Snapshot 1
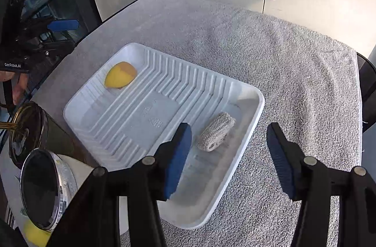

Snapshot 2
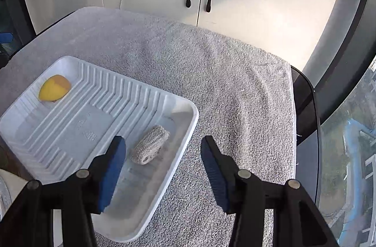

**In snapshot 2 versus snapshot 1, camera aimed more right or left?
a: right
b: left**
a: right

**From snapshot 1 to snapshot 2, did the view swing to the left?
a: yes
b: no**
b: no

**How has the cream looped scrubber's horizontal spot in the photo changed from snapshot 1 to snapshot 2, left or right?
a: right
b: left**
b: left

